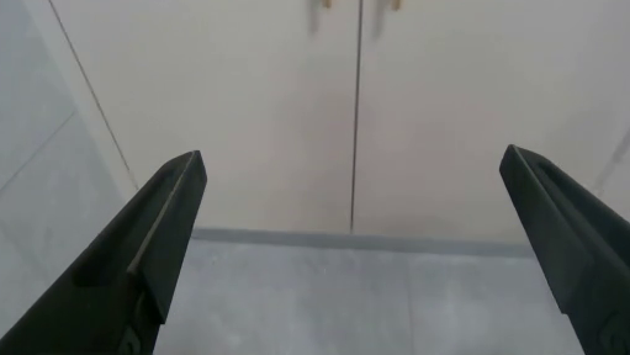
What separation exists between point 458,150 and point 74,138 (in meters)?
0.588

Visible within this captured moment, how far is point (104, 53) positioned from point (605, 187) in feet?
2.611

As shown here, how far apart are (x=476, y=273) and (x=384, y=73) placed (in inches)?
20.58

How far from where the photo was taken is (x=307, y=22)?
1.621ft

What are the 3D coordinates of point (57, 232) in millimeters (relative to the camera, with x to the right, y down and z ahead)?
(-378, 80, 589)

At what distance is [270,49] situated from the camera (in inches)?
20.69

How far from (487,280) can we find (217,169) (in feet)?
1.941

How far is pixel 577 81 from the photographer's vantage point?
513mm

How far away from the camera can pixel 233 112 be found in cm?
60.1

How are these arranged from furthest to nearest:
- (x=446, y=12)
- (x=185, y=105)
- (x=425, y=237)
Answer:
(x=425, y=237) → (x=185, y=105) → (x=446, y=12)

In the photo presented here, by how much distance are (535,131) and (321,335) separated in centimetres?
51.3

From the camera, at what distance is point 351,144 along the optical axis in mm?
626

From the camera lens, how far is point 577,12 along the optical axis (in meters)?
0.453

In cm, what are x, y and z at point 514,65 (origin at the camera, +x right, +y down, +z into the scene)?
(25.8, -14.4, 50.7)

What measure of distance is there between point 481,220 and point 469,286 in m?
0.176

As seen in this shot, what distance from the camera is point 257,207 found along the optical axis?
749mm

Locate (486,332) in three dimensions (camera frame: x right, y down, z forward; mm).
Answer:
(324, 292, 741)

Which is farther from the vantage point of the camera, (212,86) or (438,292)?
(438,292)

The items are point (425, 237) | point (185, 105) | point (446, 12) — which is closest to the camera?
point (446, 12)

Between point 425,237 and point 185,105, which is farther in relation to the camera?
point 425,237

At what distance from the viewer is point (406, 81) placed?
538 millimetres

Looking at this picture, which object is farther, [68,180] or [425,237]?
[425,237]

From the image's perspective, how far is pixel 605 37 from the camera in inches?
18.47
